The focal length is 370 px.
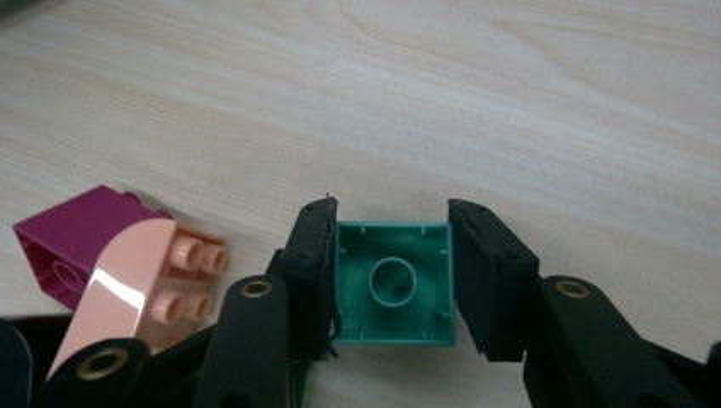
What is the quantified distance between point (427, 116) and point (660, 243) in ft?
0.292

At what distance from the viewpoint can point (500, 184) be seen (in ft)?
0.429

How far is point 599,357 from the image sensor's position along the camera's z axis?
5.1cm

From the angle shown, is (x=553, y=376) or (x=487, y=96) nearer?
(x=553, y=376)

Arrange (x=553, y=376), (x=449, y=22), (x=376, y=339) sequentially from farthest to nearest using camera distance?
(x=449, y=22)
(x=376, y=339)
(x=553, y=376)

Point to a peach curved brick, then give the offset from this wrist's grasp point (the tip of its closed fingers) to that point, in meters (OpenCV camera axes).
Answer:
(135, 288), offset (-0.071, 0.017, -0.011)

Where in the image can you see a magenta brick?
(58,233)

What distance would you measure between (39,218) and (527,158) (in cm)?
16.3

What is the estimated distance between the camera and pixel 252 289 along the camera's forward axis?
0.232 feet

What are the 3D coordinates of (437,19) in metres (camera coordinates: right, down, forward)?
(0.032, -0.076, 0.151)

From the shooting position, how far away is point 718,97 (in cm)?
13.1

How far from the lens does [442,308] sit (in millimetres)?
89

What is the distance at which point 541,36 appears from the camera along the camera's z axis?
0.144 meters

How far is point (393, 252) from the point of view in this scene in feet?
0.311

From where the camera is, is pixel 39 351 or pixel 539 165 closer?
pixel 39 351

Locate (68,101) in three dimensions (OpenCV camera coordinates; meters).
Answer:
(-0.126, -0.045, 0.159)

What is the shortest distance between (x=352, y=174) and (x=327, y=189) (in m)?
0.011

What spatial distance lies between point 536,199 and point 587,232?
0.019 meters

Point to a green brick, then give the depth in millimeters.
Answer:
(391, 294), 93 millimeters

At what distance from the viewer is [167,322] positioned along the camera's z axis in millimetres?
104
